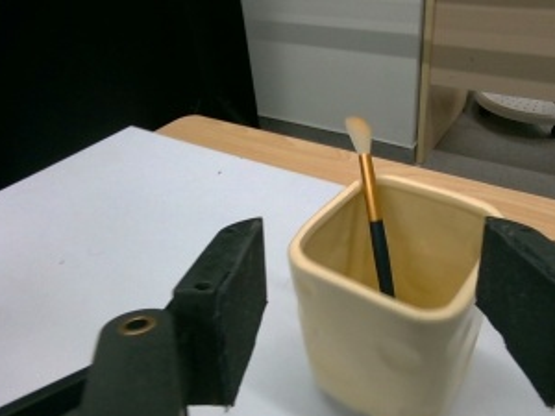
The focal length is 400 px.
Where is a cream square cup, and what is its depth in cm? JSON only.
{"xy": [389, 346], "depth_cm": 15.8}
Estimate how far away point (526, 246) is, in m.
0.085
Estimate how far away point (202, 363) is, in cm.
7.2
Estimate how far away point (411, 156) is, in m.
1.516
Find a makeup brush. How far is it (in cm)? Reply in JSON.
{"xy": [383, 261], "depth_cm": 20.7}
